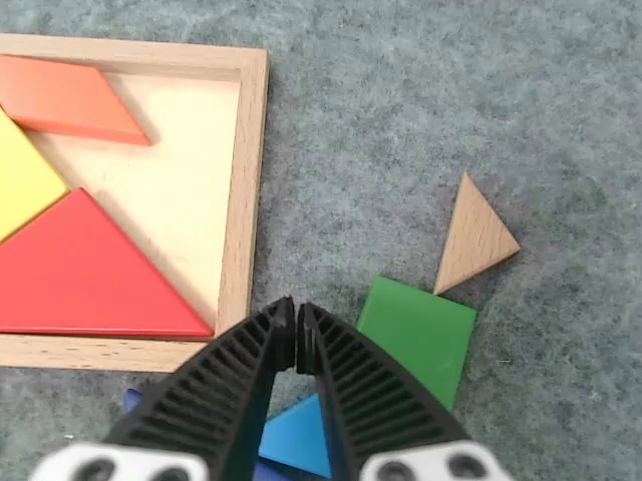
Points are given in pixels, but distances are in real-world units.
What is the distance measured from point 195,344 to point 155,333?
0.013 meters

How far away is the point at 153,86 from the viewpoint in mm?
179

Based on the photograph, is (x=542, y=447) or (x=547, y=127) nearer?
(x=542, y=447)

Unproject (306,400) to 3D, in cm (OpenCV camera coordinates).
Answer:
(-0.3, 5.1, 14.0)

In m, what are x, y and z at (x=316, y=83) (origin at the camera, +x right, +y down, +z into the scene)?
(0.000, -0.062, 0.184)

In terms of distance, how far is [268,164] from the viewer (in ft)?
0.570

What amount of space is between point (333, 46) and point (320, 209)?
0.237ft

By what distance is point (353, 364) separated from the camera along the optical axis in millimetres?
104

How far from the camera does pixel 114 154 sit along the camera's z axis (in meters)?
0.170

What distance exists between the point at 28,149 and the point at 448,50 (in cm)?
16.5

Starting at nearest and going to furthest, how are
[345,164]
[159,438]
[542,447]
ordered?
[159,438] → [542,447] → [345,164]

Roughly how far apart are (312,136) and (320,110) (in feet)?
0.039

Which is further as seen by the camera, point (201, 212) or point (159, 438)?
point (201, 212)

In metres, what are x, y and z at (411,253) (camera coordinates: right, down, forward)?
(0.035, 0.006, 0.165)

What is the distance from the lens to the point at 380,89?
18.4 cm

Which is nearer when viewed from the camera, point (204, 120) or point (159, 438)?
point (159, 438)

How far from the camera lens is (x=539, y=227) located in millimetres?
166

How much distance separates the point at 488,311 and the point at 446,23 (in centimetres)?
12.2

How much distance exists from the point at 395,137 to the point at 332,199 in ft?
0.119

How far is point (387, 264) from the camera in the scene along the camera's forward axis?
0.536ft

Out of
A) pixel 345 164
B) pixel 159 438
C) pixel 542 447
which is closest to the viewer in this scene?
pixel 159 438

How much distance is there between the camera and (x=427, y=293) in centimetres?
15.2

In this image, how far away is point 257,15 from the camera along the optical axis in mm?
193
